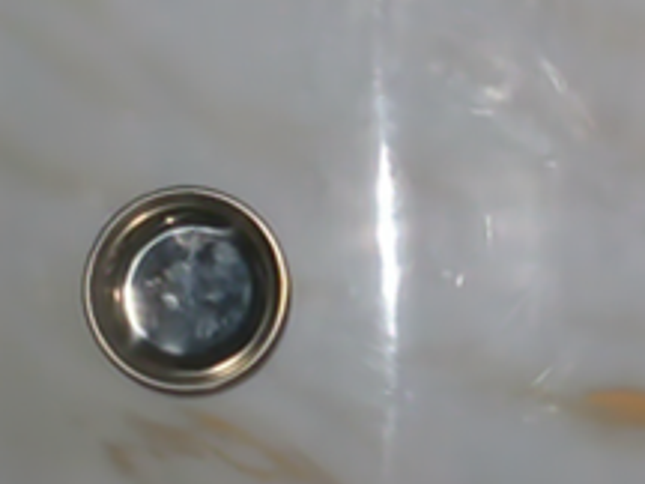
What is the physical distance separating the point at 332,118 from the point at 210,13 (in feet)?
0.162

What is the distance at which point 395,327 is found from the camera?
406 millimetres

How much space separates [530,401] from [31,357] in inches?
5.99

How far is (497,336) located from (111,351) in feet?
0.383

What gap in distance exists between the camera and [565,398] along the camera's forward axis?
0.400 metres

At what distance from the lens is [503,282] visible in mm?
406

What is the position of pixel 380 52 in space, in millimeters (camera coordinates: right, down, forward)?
(18, -57, 416)

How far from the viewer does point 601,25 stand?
1.353ft

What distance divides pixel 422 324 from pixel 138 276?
87 millimetres

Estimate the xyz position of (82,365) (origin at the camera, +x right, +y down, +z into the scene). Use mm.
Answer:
(-73, 38, 411)

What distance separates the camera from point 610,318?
402 mm

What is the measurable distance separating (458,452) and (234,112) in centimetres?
12.4

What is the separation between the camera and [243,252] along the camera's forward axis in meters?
0.411

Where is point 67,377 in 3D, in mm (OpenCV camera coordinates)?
(-78, 41, 411)

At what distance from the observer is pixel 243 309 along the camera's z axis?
408 millimetres

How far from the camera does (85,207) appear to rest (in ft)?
1.368

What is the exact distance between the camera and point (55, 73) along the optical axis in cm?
42.2

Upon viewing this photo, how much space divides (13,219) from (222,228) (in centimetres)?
6.5
